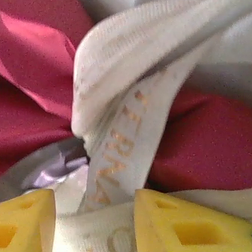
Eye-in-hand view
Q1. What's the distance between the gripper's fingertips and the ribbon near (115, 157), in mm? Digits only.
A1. 16

